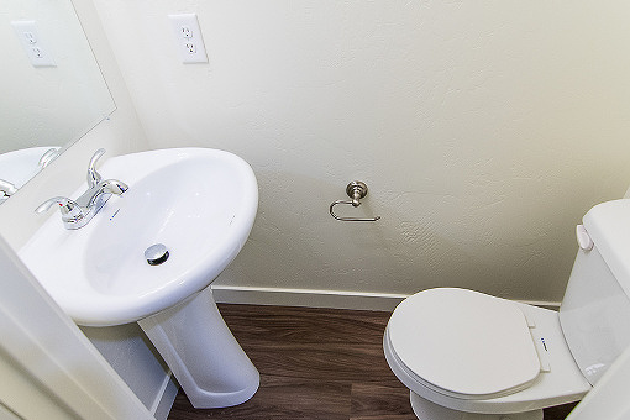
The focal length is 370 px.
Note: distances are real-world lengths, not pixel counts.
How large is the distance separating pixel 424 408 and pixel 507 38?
112cm

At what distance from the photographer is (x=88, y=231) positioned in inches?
34.3

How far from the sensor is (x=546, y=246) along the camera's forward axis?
123 cm

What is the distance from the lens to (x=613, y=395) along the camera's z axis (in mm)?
427

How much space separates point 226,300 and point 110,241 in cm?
84

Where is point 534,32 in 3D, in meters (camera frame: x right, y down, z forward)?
(0.52, -0.42, 0.87)

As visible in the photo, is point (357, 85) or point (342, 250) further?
point (342, 250)

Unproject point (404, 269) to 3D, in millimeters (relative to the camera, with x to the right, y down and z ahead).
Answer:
(345, 230, 1411)

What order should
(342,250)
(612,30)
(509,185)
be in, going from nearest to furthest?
1. (612,30)
2. (509,185)
3. (342,250)

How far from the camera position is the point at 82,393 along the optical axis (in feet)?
1.61

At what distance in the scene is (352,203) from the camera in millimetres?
1195

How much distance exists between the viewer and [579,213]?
3.73 ft

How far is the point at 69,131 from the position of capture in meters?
1.00

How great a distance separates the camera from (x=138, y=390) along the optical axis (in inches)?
47.8

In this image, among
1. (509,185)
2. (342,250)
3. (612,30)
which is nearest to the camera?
(612,30)

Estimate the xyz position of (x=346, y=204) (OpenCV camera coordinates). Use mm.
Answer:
(110, -18, 1285)

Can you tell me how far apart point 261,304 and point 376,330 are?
0.52m

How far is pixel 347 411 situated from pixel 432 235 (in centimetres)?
68

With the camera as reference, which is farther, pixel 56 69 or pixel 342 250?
pixel 342 250

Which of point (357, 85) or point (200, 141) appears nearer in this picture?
point (357, 85)

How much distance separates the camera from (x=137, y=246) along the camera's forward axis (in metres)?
0.98

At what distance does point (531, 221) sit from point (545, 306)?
436 millimetres

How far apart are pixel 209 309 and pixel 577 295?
101 centimetres
